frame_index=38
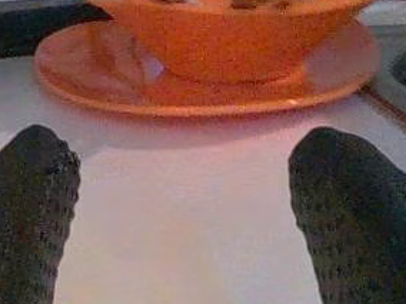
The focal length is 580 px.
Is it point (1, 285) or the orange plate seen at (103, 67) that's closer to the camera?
point (1, 285)

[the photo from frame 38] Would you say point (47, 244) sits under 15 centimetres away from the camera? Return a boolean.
True

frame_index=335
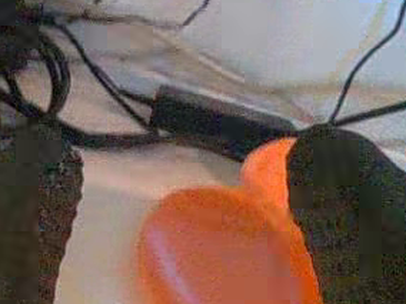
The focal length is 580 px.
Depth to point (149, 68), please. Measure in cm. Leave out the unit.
56.1

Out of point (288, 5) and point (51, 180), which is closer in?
point (51, 180)

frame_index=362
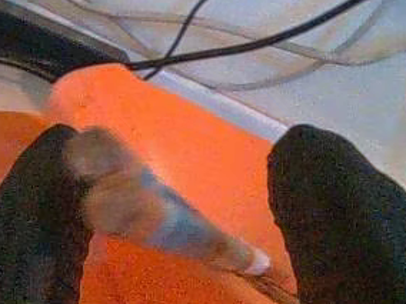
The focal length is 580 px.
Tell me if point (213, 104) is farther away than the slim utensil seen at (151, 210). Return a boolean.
True

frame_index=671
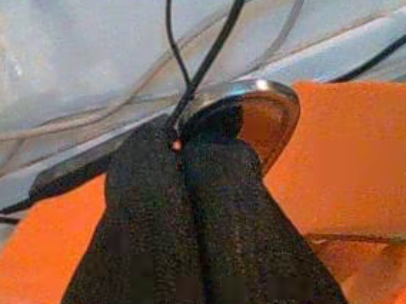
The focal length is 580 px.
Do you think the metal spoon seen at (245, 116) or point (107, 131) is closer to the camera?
metal spoon seen at (245, 116)

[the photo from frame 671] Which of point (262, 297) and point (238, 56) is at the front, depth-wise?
point (262, 297)

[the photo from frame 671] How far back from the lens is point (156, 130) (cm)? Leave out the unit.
9.9

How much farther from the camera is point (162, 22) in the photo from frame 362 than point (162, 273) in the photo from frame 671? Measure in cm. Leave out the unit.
42.9

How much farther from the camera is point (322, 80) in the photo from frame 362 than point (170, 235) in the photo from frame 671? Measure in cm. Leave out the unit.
47.2

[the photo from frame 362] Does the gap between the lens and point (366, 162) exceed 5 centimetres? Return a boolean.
True

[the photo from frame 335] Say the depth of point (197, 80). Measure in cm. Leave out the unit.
55.6

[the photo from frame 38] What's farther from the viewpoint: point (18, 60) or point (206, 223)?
point (18, 60)

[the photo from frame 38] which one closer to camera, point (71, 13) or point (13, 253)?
point (13, 253)

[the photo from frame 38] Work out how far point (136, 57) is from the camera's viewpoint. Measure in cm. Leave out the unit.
39.6

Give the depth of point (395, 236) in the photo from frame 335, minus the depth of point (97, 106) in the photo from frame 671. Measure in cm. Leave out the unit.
-43.4

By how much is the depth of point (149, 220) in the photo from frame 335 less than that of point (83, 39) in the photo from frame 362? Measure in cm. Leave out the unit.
16.8

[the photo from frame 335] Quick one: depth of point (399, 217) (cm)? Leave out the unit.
7.6

